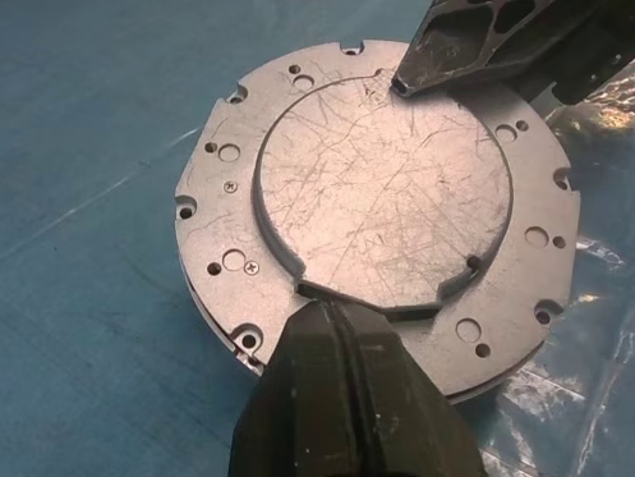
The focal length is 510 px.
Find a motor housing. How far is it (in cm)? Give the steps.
Location: (376, 207)
Edge pixels: (177, 186), (575, 241)
Size in pixels = sqrt((575 - 177)^2 + (241 - 186)^2) = 402 px
Actual size ≈ 9.0 cm
Depth = focal length * actual size / size in pixels = 510 * 9.0 / 402 = 11.4 cm
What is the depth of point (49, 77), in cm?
26.9
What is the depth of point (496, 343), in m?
0.10
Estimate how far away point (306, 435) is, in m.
0.06
